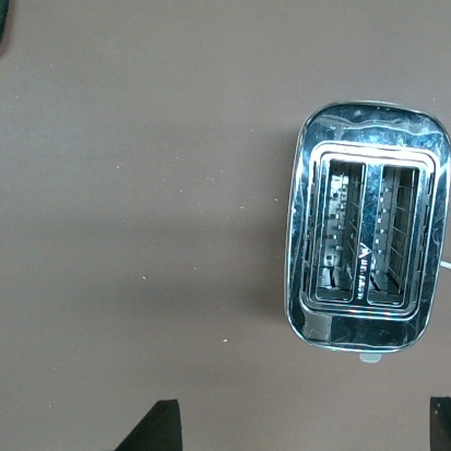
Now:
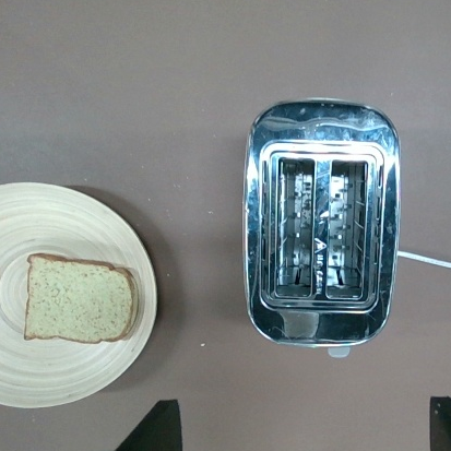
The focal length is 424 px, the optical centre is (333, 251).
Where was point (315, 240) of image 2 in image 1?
[360, 245]
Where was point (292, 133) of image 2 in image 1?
[345, 135]
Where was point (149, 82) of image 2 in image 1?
[188, 72]
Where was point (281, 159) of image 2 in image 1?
[331, 161]
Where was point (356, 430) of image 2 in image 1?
[373, 435]
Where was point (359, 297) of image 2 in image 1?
[400, 304]
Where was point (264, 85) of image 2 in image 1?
[306, 82]
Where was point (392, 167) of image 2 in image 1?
[443, 175]
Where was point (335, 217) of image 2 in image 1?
[376, 221]
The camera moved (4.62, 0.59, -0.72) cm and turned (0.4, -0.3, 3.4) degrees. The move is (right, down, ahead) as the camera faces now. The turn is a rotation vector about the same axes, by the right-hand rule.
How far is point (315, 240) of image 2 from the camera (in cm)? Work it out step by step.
Match in image 1: (360, 245)
Lens distortion: small
With the camera's turn undone = (360, 245) rotated by (-0.4, 0.3, -3.4) degrees = (362, 246)
Shift in x = 362 − 315 = 47 px
Pixels from centre = 362 − 333 = 29 px
Depth = (focal length × move right − pixels from centre × move ahead) / shift = (424 × 4.62 − 29 × (-0.72)) / 47 = (1958.88 − (-20.88)) / 47 = 1979.76 / 47 = 42.1 cm
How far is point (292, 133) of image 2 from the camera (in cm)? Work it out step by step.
Match in image 1: (345, 135)
Lens distortion: small
With the camera's turn undone = (345, 135) rotated by (-0.4, 0.3, -3.4) degrees = (340, 138)
Shift in x = 340 − 292 = 48 px
Pixels from centre = 340 − 333 = 7 px
Depth = (focal length × move right − pixels from centre × move ahead) / shift = (424 × 4.62 − 7 × (-0.72)) / 48 = (1958.88 − (-5.04)) / 48 = 1963.92 / 48 = 40.9 cm
